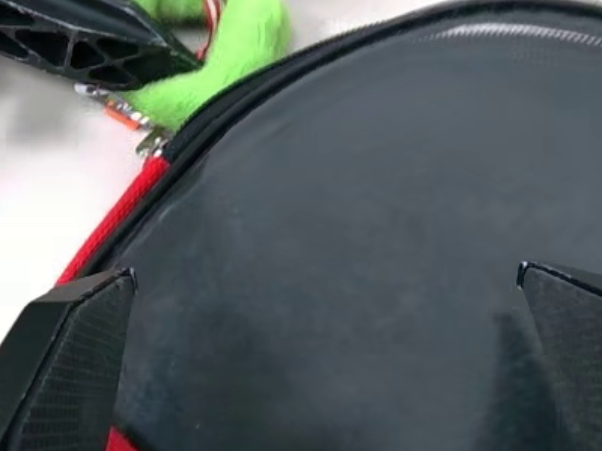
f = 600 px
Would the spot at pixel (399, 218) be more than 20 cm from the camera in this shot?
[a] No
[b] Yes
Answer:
[a]
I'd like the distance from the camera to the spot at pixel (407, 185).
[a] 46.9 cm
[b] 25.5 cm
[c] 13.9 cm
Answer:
[c]
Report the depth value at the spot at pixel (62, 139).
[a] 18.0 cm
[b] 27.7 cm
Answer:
[a]
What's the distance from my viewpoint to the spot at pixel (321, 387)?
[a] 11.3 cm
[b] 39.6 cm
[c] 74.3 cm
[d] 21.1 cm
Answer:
[a]
